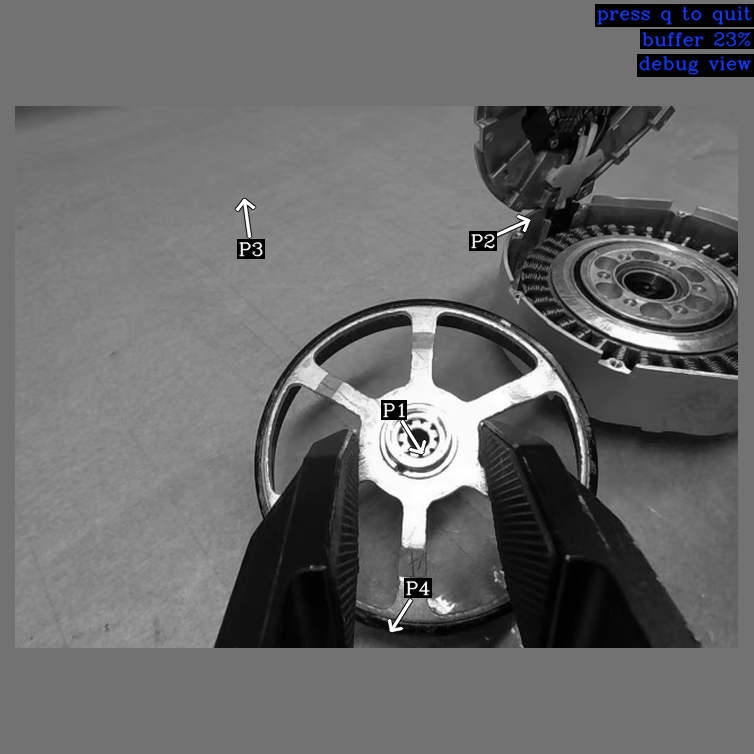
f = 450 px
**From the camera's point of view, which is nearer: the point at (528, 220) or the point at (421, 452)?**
The point at (421, 452).

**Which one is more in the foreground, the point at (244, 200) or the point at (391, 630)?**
The point at (391, 630).

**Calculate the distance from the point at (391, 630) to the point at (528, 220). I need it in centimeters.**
13.1 centimetres.

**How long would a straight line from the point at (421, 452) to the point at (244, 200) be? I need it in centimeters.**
18.2 centimetres.

